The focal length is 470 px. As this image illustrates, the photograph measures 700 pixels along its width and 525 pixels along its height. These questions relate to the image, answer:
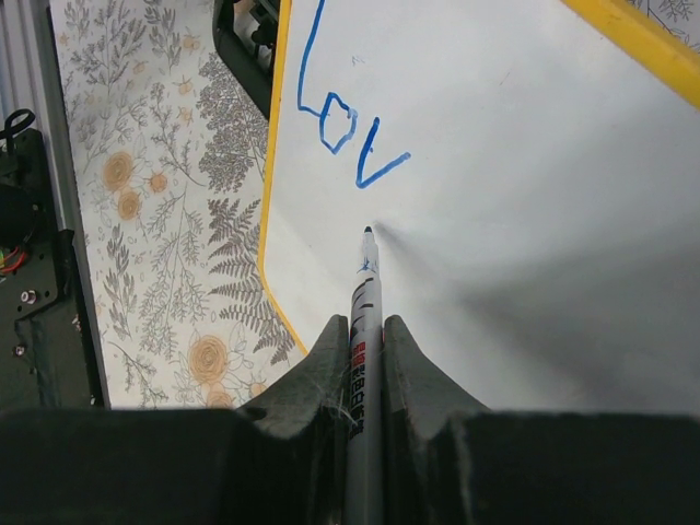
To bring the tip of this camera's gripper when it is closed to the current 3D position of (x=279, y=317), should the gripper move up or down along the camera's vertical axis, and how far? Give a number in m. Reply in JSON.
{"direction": "down", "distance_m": 0.023}

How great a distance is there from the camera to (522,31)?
10.9 centimetres

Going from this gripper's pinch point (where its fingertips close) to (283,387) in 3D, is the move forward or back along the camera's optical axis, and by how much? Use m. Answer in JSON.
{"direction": "back", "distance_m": 0.061}

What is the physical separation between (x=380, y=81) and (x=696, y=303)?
11.3cm

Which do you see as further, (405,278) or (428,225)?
(405,278)

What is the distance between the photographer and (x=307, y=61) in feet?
0.63

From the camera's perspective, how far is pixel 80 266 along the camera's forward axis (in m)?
0.48

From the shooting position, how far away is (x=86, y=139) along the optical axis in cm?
49.7

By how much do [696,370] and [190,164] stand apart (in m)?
0.42

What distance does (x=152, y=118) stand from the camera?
464mm

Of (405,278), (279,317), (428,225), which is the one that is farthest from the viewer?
(279,317)

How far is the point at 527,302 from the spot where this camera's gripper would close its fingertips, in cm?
4.9

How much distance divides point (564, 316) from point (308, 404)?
8.4 cm

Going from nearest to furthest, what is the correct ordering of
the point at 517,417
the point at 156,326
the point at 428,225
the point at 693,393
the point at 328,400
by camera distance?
the point at 517,417
the point at 328,400
the point at 693,393
the point at 428,225
the point at 156,326

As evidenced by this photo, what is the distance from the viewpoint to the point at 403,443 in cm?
6.7

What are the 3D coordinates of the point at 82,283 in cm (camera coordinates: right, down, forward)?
(-26.2, 2.1, 47.1)

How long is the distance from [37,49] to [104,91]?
0.425ft

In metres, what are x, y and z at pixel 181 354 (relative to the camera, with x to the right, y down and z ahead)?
(-0.144, 0.079, 0.409)

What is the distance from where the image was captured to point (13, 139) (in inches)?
20.64

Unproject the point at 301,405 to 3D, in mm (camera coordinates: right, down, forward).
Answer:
(-8, 24, 78)

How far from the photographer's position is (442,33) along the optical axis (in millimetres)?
129

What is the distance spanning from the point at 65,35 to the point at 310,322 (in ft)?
1.56

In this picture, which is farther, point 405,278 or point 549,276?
point 405,278

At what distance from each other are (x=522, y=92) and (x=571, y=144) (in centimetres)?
1.8

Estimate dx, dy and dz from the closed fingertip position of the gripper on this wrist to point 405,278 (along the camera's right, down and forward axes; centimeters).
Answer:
(1.7, -1.4, 3.9)

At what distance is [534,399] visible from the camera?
0.15 m

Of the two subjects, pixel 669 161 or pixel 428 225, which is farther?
pixel 428 225
